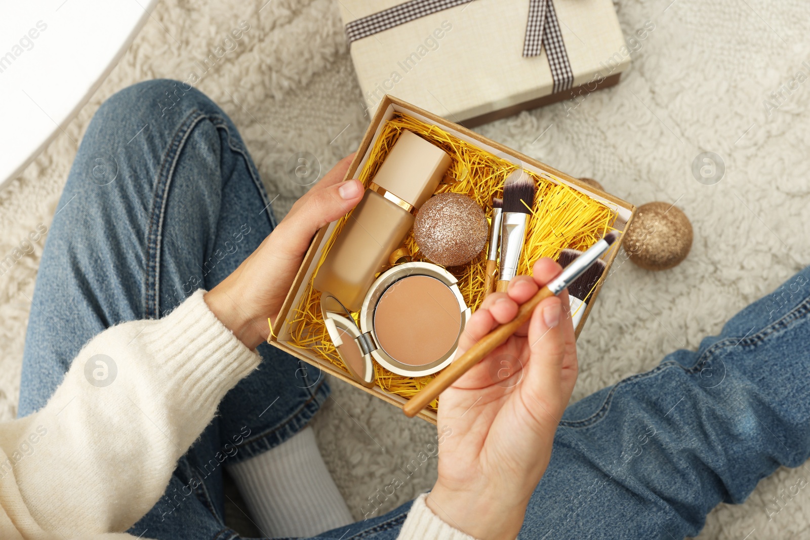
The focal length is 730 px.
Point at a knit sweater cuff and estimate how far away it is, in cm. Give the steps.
Position in the image: (198, 354)
Endpoints: (167, 316), (228, 390)
Apparent size = sqrt((228 - 167)^2 + (390 - 316)^2) = 96 px
Physical size: about 7.0 cm
Depth = focal length * physical size / apparent size = 730 * 7.0 / 96 = 53.2 cm
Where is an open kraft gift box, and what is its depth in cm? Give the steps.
Position in the image: (449, 134)
Endpoints: (271, 335), (569, 176)
Apparent size = sqrt((569 - 271)^2 + (335 - 176)^2) = 338 px
Physical size: about 23.8 cm
Depth = focal length * physical size / apparent size = 730 * 23.8 / 338 = 51.4 cm
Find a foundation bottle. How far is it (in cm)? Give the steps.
Position in the image: (380, 219)
Endpoints: (334, 295), (429, 143)
Apparent size = sqrt((429 - 334)^2 + (295 - 143)^2) = 179 px
Physical size: about 12.8 cm
Depth = focal length * physical size / apparent size = 730 * 12.8 / 179 = 52.2 cm
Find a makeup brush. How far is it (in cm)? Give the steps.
Position in the image: (508, 328)
Endpoints: (406, 414), (618, 232)
Apparent size = sqrt((618 - 406)^2 + (414 - 232)^2) = 279 px
Physical size: about 16.1 cm
Depth = focal length * physical size / apparent size = 730 * 16.1 / 279 = 42.1 cm
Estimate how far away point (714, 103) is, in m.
0.708
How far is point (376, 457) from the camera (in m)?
0.700
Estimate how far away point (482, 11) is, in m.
0.648
